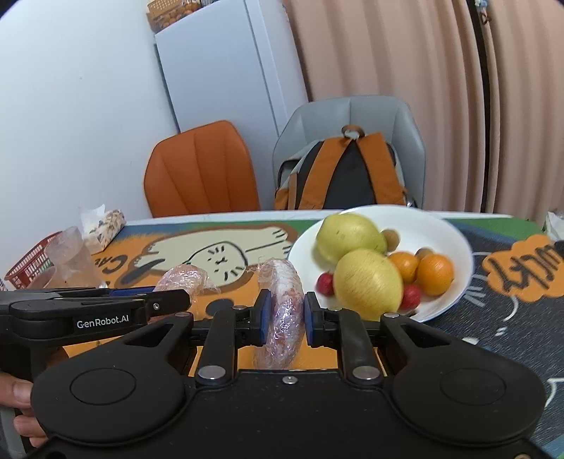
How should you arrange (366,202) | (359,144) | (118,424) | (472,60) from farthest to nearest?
(472,60) > (359,144) > (366,202) > (118,424)

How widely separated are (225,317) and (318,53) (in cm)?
144.9

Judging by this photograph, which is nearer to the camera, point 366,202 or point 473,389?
point 473,389

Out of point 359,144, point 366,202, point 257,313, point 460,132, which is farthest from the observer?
point 460,132

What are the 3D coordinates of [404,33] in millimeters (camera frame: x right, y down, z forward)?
(570, -994, 933)

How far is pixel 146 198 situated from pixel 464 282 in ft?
3.66

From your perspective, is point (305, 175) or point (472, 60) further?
point (472, 60)

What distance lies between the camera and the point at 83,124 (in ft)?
2.21

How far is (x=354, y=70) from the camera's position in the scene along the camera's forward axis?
115.7 centimetres

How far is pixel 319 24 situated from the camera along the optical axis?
1052 millimetres

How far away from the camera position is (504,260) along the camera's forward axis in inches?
9.87

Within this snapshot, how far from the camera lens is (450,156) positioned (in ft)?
4.02

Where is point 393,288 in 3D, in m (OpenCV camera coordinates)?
(0.087, 0.047, 0.204)

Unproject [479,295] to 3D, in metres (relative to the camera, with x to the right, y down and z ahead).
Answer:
(0.206, 0.068, 0.224)

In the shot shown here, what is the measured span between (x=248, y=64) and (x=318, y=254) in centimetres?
90.0

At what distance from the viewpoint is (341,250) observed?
27.5 cm

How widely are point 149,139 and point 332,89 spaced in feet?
3.13

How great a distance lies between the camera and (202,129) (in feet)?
3.34

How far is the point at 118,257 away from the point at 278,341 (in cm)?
51.5

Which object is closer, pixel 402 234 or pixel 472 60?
pixel 402 234

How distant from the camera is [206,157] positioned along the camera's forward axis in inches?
40.06

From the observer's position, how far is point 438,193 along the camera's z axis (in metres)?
1.34

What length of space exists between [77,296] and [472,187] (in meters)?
1.66
